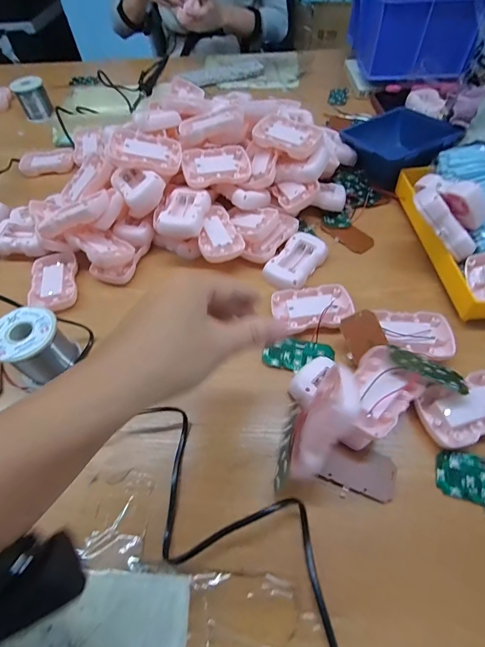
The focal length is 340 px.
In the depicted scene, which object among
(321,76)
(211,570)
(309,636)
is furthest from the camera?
(321,76)

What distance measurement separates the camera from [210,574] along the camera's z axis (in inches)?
10.07

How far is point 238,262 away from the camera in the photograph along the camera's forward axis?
426 mm

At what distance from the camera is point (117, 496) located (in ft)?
0.954

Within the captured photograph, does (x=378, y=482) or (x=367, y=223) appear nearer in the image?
(x=378, y=482)

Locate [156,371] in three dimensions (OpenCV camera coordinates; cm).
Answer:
(-4.3, 2.4, 16.8)

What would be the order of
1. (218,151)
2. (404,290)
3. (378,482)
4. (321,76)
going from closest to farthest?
1. (378,482)
2. (404,290)
3. (218,151)
4. (321,76)

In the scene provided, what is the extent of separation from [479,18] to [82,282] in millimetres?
746

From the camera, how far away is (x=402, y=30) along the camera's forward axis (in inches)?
23.79

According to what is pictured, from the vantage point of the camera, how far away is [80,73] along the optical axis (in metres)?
0.839

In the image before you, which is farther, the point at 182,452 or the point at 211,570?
the point at 182,452

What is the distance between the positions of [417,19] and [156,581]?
2.897ft

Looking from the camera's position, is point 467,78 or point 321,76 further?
point 321,76

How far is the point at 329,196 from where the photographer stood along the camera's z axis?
46.6 centimetres

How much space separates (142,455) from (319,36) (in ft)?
7.196

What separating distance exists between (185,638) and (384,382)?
24.1 centimetres

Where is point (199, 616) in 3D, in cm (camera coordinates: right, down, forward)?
(-3.1, 21.1, 24.2)

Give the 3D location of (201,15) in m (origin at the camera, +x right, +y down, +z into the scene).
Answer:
(-0.094, -0.695, 0.763)

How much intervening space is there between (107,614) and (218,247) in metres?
0.353

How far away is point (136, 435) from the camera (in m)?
0.321

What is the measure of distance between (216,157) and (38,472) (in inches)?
16.76

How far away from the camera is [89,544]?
0.268 metres

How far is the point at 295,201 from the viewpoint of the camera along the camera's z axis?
0.453 meters
